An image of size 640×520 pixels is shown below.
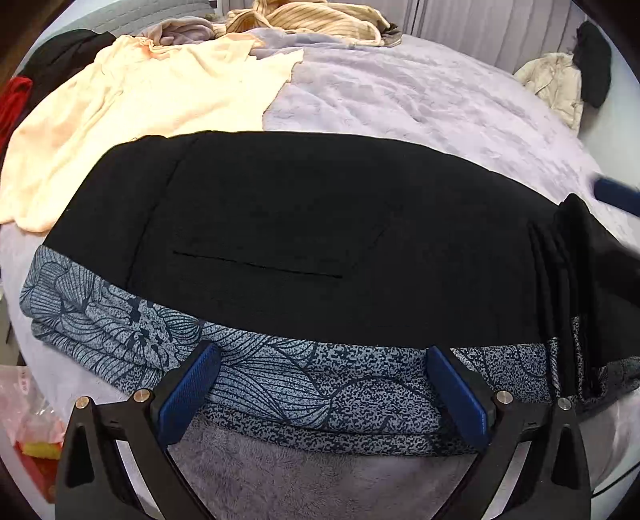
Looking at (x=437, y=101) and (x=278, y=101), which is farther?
(x=437, y=101)

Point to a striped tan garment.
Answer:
(320, 19)

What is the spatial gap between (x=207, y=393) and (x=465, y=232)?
156 millimetres

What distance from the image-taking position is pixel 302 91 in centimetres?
26.0

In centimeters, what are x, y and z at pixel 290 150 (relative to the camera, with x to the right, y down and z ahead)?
(-2.0, -7.7, 14.2)

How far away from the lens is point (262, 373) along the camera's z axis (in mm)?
97

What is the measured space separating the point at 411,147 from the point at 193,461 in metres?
0.23

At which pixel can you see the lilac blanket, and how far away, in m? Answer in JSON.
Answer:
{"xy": [420, 100], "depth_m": 0.278}

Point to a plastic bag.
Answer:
(24, 419)

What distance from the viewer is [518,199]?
0.14m

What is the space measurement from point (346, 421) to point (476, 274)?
10.0 centimetres

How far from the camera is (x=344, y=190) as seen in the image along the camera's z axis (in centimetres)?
13.3

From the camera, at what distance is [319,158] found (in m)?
0.14

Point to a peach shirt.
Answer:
(139, 100)

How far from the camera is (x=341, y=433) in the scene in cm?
8.6

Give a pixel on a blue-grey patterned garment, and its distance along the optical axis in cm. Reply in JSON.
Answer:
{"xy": [279, 384], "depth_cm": 9.5}

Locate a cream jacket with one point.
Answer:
[555,83]

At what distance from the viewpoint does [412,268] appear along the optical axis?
11.7 centimetres

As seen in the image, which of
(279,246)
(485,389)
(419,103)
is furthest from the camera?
(419,103)

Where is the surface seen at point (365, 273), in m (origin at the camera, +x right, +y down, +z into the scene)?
(0.021, 0.000, 0.115)

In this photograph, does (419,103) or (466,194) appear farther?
(419,103)

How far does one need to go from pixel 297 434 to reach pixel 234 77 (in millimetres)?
447

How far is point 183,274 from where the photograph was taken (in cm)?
11.0
